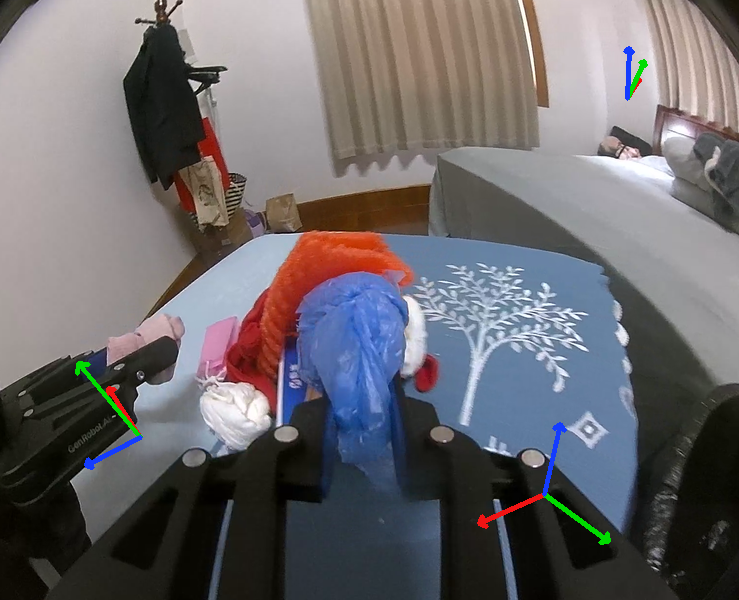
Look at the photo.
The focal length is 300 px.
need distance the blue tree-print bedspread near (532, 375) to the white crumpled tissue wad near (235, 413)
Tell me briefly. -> Around 222 mm, point to point.
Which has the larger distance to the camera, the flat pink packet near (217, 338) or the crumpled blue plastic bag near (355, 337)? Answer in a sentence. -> The farther one is the flat pink packet.
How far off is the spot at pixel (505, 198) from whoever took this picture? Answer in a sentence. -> The depth is 859 mm.
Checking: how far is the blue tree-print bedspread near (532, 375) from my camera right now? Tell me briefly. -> Somewhere near 206 mm.
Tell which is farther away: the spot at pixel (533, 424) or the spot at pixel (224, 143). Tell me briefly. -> The spot at pixel (224, 143), by depth.
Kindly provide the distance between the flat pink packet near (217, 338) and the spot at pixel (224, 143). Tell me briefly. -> About 2049 mm apart.
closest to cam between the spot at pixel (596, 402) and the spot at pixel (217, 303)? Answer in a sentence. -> It looks like the spot at pixel (596, 402) is nearer.
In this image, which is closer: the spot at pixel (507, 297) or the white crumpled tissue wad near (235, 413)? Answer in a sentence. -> The white crumpled tissue wad near (235, 413) is in front.
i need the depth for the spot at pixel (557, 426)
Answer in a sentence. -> It's 165 mm away.
